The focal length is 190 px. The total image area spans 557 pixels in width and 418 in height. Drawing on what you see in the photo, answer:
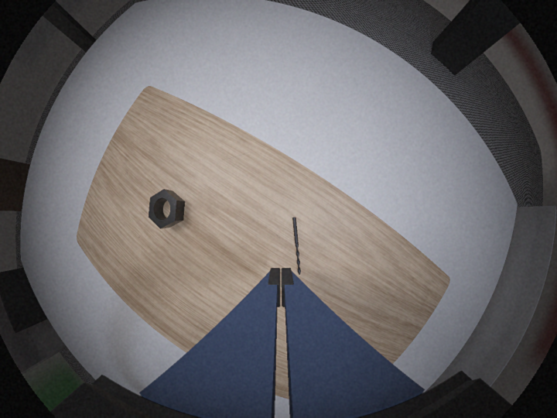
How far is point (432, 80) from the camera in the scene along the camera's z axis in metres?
1.020

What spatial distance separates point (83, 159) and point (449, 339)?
76.4 centimetres

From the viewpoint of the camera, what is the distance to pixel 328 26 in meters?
0.207

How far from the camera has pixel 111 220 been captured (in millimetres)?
202

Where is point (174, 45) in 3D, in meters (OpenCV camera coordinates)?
(-0.182, -0.286, 0.208)

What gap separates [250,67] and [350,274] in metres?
0.292

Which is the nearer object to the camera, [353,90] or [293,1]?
[353,90]

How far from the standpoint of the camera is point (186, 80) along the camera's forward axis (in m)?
0.206

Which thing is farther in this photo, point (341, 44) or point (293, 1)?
point (293, 1)

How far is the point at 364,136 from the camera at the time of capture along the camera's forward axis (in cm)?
20.3

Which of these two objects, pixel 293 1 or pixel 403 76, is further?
pixel 293 1

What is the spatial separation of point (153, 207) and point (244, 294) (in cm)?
14.3

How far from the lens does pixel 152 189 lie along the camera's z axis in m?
0.203

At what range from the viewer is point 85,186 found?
0.204 m

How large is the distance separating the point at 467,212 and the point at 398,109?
20.2 centimetres

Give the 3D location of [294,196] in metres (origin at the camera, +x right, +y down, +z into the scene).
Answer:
(0.017, -0.014, 0.202)

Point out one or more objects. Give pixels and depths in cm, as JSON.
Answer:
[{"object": "nut", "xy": [158, 209], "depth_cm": 19.3}]

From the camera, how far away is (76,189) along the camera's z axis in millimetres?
204
